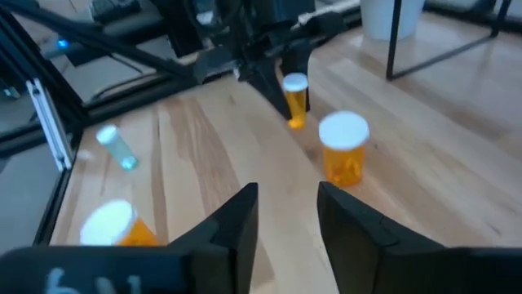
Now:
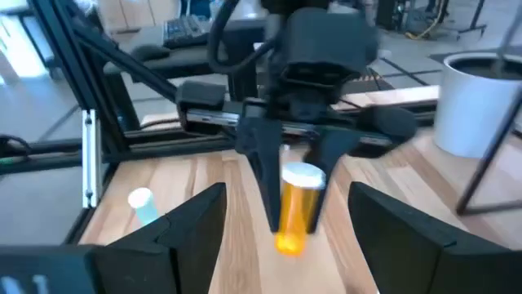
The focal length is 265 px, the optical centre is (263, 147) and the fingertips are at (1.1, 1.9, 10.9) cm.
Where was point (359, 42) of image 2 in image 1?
out of view
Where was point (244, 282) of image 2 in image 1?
[219, 173]
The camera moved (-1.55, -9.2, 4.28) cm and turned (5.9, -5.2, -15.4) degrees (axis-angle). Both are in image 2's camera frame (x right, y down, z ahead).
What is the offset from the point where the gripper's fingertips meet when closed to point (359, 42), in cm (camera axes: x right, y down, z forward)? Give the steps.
Same point in image 1: out of view, so can't triangulate
Estimated depth ≈ 15.5 cm
Right of the camera = (x − centre x) × depth ÷ focal length = (359 − 263) × 15.5 ÷ 265 = 5.6 cm
Down from the camera = (y − centre y) × depth ÷ focal length = (42 − 147) × 15.5 ÷ 265 = -6.1 cm
Offset = (right, down, depth) − fingertips = (5.6, -6.1, 15.5) − (1.1, 1.9, 10.9) = (4.5, -8.0, 4.6) cm
Between the fingers? no
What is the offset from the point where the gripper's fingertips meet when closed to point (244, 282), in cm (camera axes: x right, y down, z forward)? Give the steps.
Same point in image 1: (219, 173)
Lens distortion: small
Without the rotation = (219, 173) rotated by (-5.9, 5.2, 15.4) degrees = (234, 191)
Shift in y = 191 − 282 = -91 px
Pixels from centre = 191 − 147 = 44 px
Depth = (focal length × move down − pixels from centre × move ahead) ÷ shift = (265 × (-9.2) − 44 × 4.28) ÷ (-91) = (-2438 − 188.32) ÷ (-91) = -2626.32 ÷ (-91) = 28.9 cm
Right of the camera ≈ -2.2 cm
Down from the camera ≈ 14.9 cm
Offset = (right, down, depth) − fingertips = (-2.2, 14.9, 28.9) − (1.1, 1.9, 10.9) = (-3.3, 13.0, 18.0) cm
Between the fingers? no
